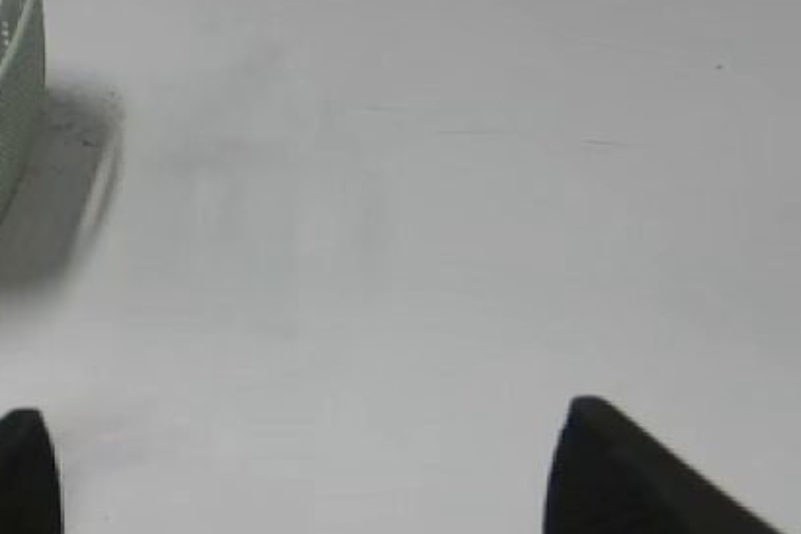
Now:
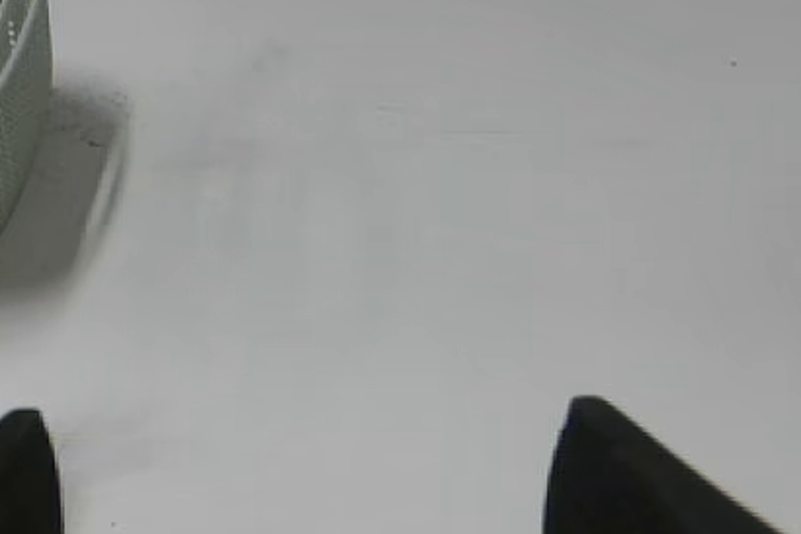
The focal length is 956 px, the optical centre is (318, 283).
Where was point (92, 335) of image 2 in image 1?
[87, 332]
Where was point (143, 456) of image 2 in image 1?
[137, 451]
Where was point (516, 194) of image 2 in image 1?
[507, 192]
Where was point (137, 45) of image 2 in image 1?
[131, 45]
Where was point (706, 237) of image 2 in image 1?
[693, 235]
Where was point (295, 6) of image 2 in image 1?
[288, 7]
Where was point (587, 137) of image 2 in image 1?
[576, 137]
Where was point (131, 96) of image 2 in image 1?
[125, 96]
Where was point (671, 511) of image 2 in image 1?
on the gripper
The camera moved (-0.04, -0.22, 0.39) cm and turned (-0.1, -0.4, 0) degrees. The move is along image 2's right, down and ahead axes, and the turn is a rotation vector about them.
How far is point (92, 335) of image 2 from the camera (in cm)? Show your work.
In image 1: (87, 332)
Lens distortion: small
Without the rotation = (87, 332) rotated by (0.1, 0.4, 0) degrees = (94, 330)
Parallax in y = 330 - 335 = -5 px, too small to triangulate
Depth by eye ≈ 38.1 cm
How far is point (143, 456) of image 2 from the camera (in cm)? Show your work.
In image 1: (137, 451)
Lens distortion: small
Without the rotation = (137, 451) rotated by (0.1, 0.4, 0) degrees = (144, 449)
Parallax in y = 449 - 456 = -7 px, too small to triangulate
Depth by eye ≈ 34.9 cm
